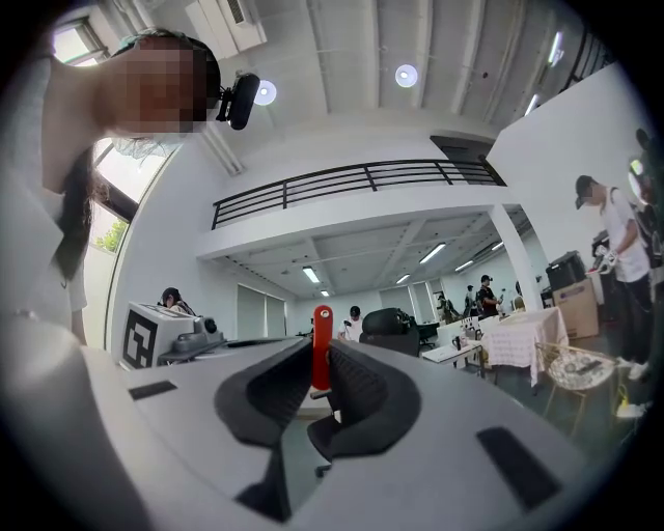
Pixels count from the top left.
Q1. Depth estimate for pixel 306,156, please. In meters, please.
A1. 2.891

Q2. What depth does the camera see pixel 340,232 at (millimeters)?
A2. 2689

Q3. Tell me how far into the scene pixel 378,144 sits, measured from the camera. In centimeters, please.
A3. 283.1

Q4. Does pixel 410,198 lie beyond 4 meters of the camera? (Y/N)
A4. N

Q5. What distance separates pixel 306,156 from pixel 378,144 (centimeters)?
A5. 157.6

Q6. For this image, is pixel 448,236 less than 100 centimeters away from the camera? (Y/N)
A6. N

